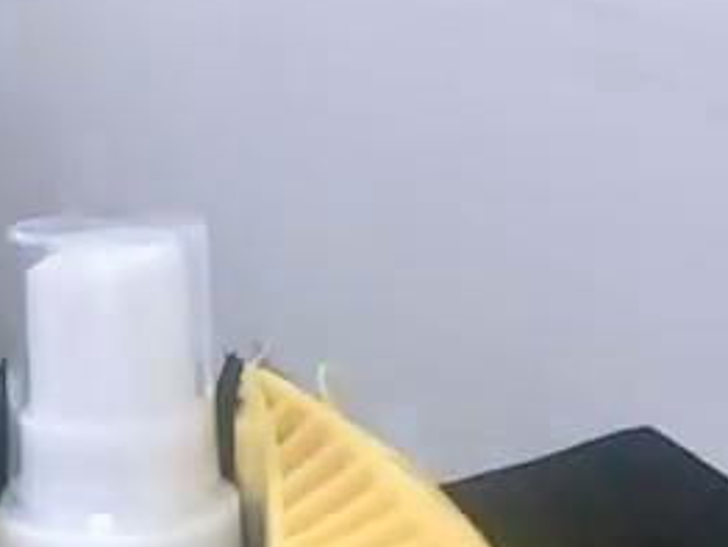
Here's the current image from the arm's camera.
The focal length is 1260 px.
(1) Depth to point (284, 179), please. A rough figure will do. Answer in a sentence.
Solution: From where the picture was taken, point (284, 179) is about 1125 millimetres away.
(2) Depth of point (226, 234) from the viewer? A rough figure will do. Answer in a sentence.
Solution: Measured from the camera, point (226, 234) is 1206 millimetres away.
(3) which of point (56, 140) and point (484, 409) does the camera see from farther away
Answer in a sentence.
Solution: Depth comparison of point (56, 140) and point (484, 409): the farther is point (56, 140).
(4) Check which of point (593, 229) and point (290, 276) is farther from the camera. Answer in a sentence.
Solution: Comparing point (593, 229) with point (290, 276), the object at greater depth is point (290, 276).
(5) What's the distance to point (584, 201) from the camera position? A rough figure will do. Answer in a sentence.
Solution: The depth at point (584, 201) is 895 millimetres.
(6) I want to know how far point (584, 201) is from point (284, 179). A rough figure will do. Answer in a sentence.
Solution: Measured point to point, point (584, 201) and point (284, 179) are 319 millimetres apart.
